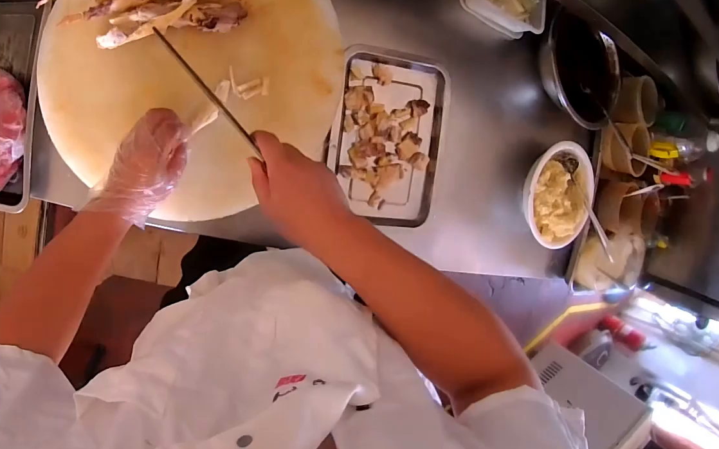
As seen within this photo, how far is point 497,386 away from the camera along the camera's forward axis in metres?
0.372

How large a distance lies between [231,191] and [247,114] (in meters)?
0.120

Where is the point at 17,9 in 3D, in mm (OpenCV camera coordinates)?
(-556, -349, 394)

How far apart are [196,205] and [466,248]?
0.534 m

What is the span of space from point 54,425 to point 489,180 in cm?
82.8

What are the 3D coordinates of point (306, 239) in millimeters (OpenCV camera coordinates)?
(-54, 15, 401)

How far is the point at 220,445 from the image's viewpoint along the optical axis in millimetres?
213

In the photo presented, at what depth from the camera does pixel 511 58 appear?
79.4cm

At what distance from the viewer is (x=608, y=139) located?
2.728ft

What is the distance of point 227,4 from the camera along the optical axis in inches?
18.48

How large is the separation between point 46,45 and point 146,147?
26.5 cm

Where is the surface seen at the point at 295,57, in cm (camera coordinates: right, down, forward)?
(-8.6, -23.9, 52.5)

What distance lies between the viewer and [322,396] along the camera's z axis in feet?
0.776

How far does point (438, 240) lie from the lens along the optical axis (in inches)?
29.91

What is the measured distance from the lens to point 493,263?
0.850 meters

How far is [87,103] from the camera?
0.449 m
